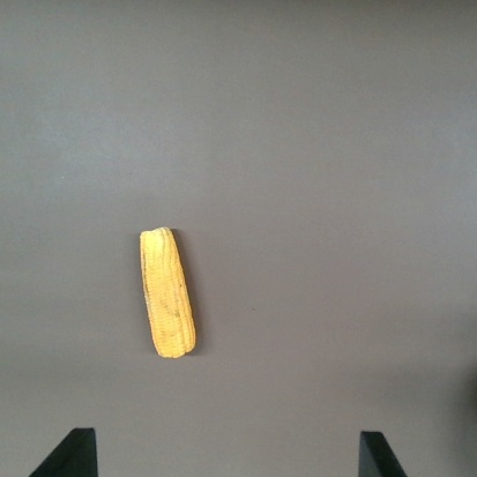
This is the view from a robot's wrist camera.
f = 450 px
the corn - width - 1.8 in
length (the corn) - 6.0 in
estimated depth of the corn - 20.4 in
